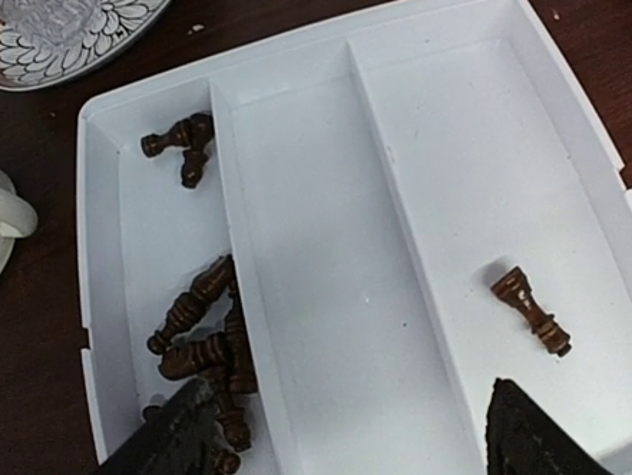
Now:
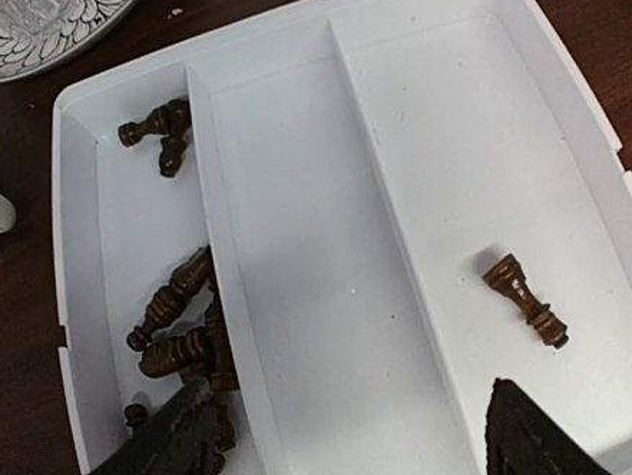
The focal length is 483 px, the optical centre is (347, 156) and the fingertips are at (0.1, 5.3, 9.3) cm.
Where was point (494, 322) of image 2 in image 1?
[501, 331]
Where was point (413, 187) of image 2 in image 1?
[426, 202]
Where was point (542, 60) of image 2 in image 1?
[549, 83]
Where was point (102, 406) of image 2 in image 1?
[122, 407]
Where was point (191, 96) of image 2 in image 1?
[214, 111]
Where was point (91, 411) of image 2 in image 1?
[111, 411]
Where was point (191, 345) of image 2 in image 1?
[211, 349]
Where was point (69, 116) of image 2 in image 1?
[93, 127]
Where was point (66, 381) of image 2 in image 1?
[88, 382]
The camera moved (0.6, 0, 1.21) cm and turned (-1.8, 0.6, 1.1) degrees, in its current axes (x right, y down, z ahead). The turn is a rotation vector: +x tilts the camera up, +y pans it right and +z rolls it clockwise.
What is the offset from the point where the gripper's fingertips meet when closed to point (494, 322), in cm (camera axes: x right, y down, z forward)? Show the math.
In image 1: (501, 331)
Lens distortion: too large to triangulate
Depth by eye ~ 20.3 cm
Right of the camera ~ 6.7 cm
Down from the camera ~ 7.5 cm
From the fingertips = (right, down, depth) - fingertips = (6.7, 7.5, 20.3) - (0.1, 5.3, 9.3) = (6.6, 2.2, 11.0) cm
Would closing now pinch that exact spot? no
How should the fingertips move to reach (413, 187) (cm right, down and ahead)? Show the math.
In image 1: (426, 202)
Lens distortion: small
Corrected for the turn = (426, 202) rotated by (1.8, -0.6, -1.1) degrees = (421, 185)
Disparity in x = 421 - 413 = 8 px, too small to triangulate
Depth by eye ~ 23.5 cm
Right of the camera = (x - centre x) * depth / focal length = (413 - 347) * 23.5 / 483 = 3.2 cm
Down from the camera = (y - centre y) * depth / focal length = (187 - 156) * 23.5 / 483 = 1.5 cm
From the fingertips = (right, down, depth) - fingertips = (3.2, 1.5, 23.5) - (0.1, 5.3, 9.3) = (3.1, -3.8, 14.2) cm
Would closing now pinch that exact spot? no
